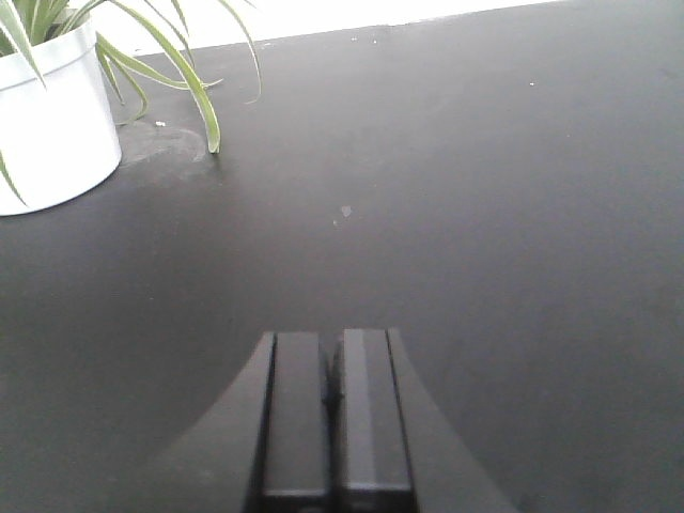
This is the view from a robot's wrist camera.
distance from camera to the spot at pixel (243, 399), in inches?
The depth is 3.7 in.

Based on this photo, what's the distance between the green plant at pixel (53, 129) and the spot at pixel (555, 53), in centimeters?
~52.4 cm

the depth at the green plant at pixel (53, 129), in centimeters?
Estimated at 43.5 cm.

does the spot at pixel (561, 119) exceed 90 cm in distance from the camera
no

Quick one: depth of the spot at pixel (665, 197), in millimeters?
I'd say 364 mm.

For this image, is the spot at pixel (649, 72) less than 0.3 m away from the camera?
no

